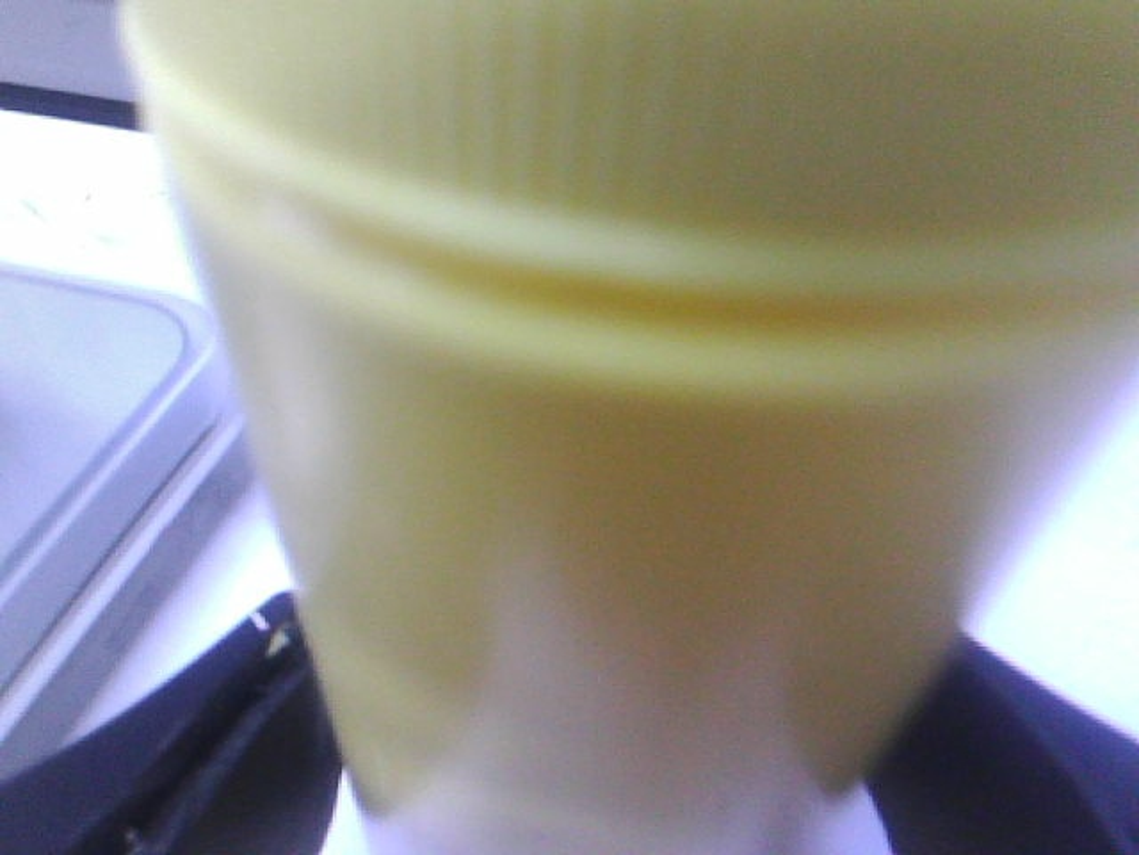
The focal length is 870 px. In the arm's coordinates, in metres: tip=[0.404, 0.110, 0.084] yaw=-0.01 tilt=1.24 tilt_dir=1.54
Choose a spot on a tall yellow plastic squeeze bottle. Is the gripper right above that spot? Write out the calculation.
Tall yellow plastic squeeze bottle: pixel (673, 337)
Where the gripper would land: (586, 647)
Error right in the picture ~ 0.010 m
Error up in the picture ~ 0.016 m
Picture right, in the arm's axes = (cos(yaw), sin(yaw)) = (cos(-0.01), sin(-0.01)) = (1.000, -0.010)
Picture up, in the arm's axes = (-sin(yaw), cos(yaw)) = (0.010, 1.000)
Move = error right * picture right + error up * picture up = 0.010 * (1.000, -0.010) + 0.016 * (0.010, 1.000) = (0.010, 0.016) m
New position = tip + move = (0.404, 0.110) + (0.010, 0.016) = (0.414, 0.126) m
Length of the move = sqrt(0.010**2 + 0.016**2) = 0.019 m
Lined up (within 0.02 m)? 0.019 < 0.02, so yes
